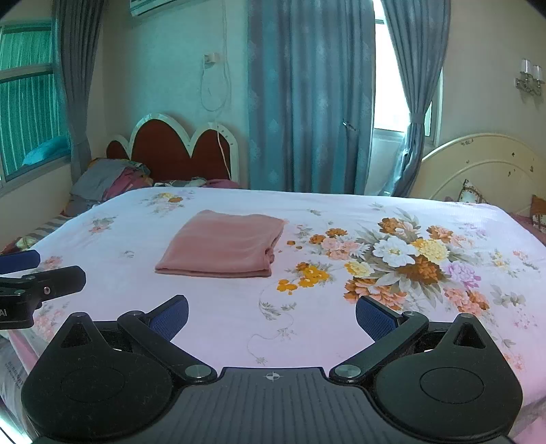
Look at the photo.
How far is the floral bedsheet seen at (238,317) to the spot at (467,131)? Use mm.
1905 millimetres

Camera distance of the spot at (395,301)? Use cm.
35.6 centimetres

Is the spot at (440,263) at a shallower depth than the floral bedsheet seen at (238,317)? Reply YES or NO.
NO

